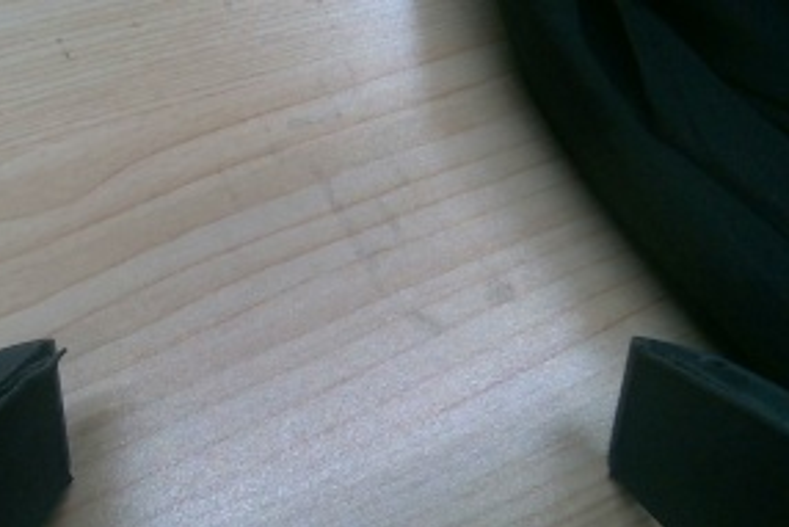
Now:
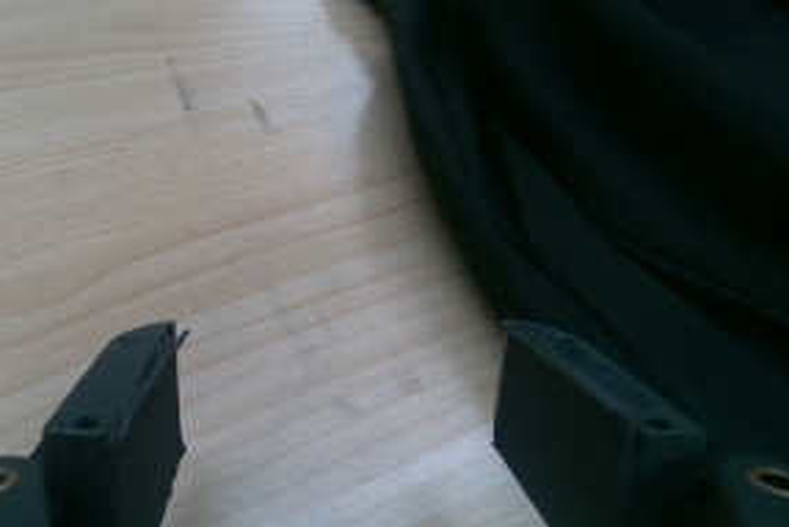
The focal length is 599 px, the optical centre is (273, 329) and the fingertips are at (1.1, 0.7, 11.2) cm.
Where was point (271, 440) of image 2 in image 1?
[335, 359]
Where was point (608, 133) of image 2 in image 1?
out of view
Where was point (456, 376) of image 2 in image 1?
[556, 281]
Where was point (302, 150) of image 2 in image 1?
[351, 19]
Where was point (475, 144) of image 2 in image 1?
[569, 2]
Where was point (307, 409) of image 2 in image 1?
[377, 323]
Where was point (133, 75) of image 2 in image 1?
out of view
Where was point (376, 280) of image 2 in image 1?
[452, 168]
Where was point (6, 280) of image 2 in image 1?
[7, 178]
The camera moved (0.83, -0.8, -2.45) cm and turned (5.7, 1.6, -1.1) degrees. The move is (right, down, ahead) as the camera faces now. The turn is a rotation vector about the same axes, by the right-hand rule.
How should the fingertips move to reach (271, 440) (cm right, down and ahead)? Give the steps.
Match in image 1: (335, 359)
Lens distortion: small
Without the rotation = (335, 359) rotated by (-5.7, -1.6, 1.1) degrees = (317, 420)
Shift in x = 317 - 271 = 46 px
Pixels from centre = 317 - 273 = 44 px
Depth = (focal length · move right - pixels from centre · move ahead) / shift = (599 · 0.83 - 44 · (-2.45)) / 46 = (497.17 - (-107.8)) / 46 = 604.97 / 46 = 13.2 cm
Right of the camera = (x - centre x) · depth / focal length = (271 - 273) · 13.2 / 599 = 0.0 cm
Down from the camera = (y - centre y) · depth / focal length = (440 - 329) · 13.2 / 599 = 2.4 cm
From the fingertips = (right, down, depth) - fingertips = (0.0, 2.4, 13.2) - (1.1, 0.7, 11.2) = (-1.1, 1.7, 2.0) cm
Between the fingers? no
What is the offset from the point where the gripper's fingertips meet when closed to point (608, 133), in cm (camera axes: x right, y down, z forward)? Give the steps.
Match in image 1: out of view, so can't triangulate
Depth by eye ≈ 17.1 cm
Right of the camera ≈ 9.7 cm
Down from the camera ≈ -5.7 cm
From the fingertips = (right, down, depth) - fingertips = (9.7, -5.7, 17.1) - (1.1, 0.7, 11.2) = (8.6, -6.4, 5.9) cm
Between the fingers? no
